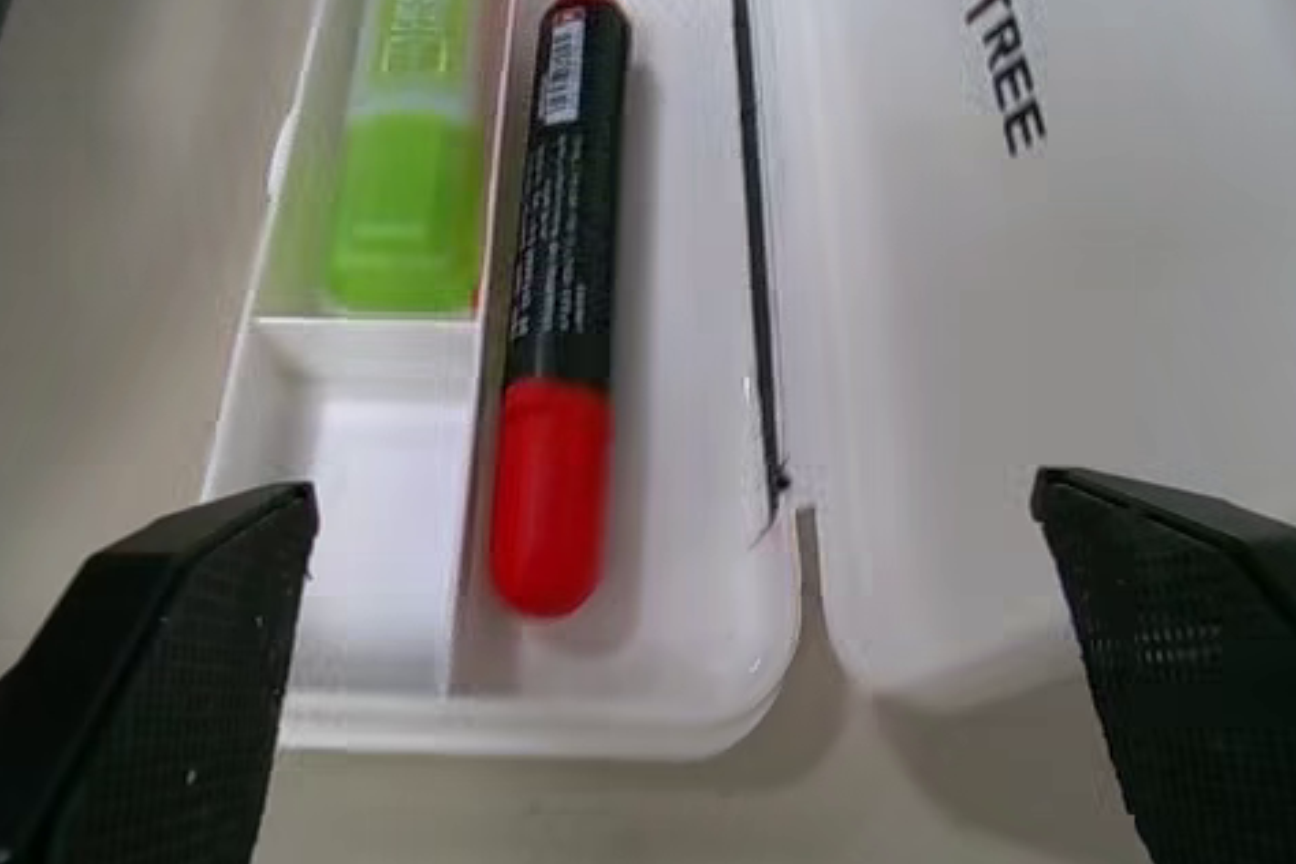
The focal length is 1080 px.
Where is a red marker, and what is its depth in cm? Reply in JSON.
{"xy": [550, 463], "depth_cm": 16.3}
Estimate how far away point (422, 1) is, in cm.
20.9
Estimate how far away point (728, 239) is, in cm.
19.7
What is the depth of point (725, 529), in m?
0.172
